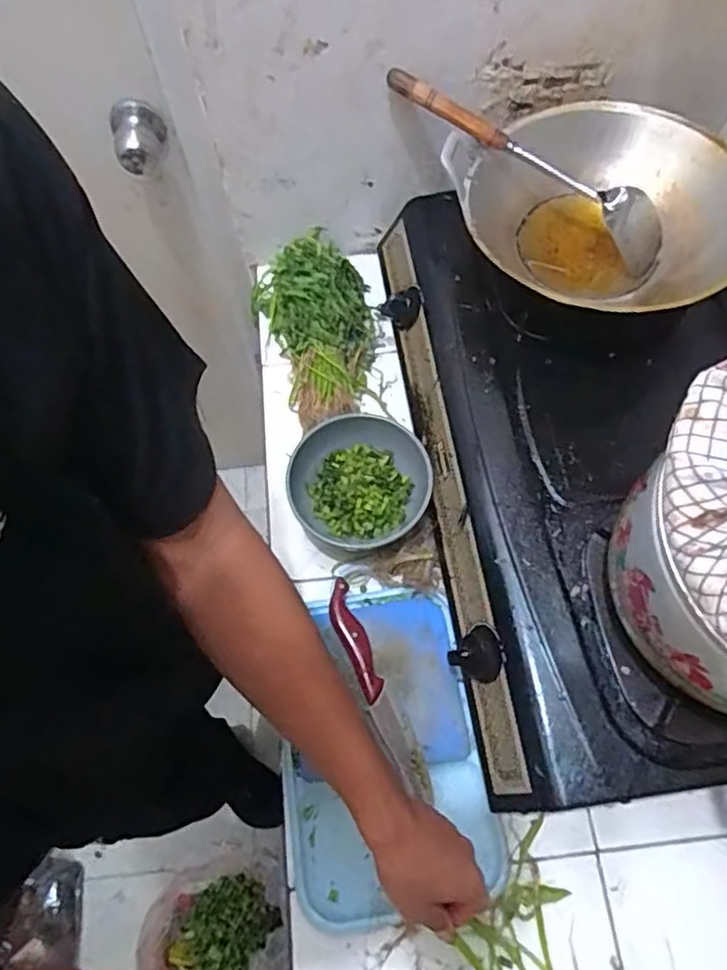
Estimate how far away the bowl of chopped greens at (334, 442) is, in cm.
73.0
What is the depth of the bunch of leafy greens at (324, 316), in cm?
81.1
